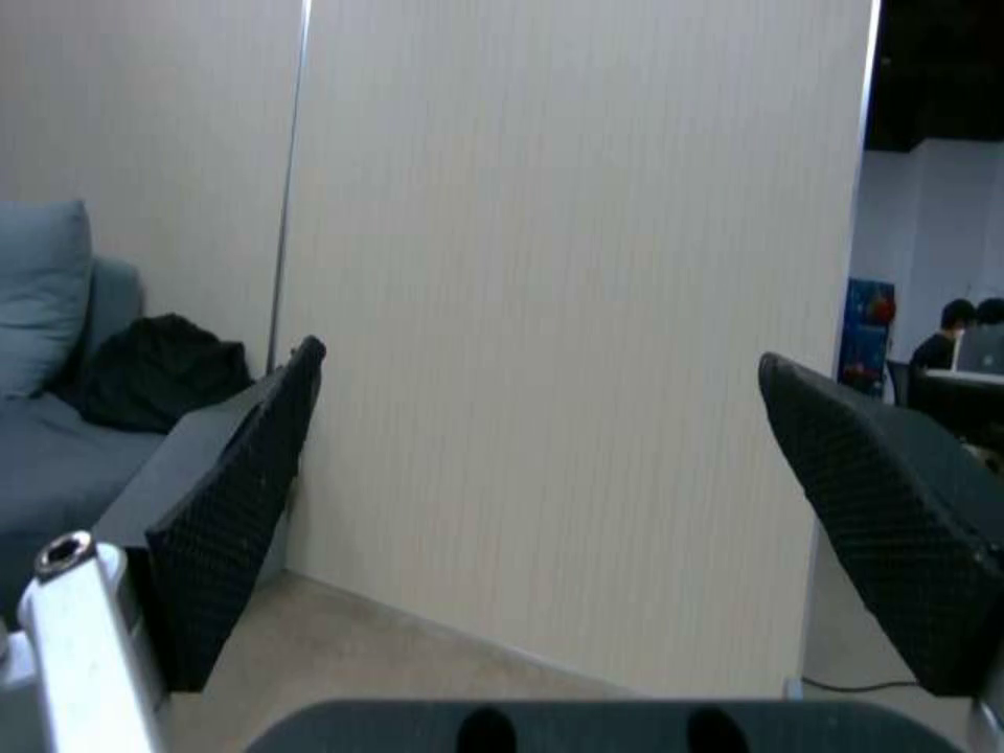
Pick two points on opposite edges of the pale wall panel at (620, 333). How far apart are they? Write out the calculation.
Physical span ~ 127.1 cm
Opposite edges: (283, 302), (833, 353)
Span in the image = sqrt((833 - 283)**2 + (353 - 302)**2) = 552 px
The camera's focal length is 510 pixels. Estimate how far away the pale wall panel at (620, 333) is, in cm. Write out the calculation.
Distance from the camera = focal length * physical span / span in the image = 510 * 127.1 / 552 = 117.4 cm
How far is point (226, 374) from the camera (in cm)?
125.6
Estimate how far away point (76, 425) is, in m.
1.023
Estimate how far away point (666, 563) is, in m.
1.104
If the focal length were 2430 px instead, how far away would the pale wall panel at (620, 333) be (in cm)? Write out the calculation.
Distance from the camera = focal length * physical span / span in the image = 2430 * 127.1 / 552 = 559.5 cm
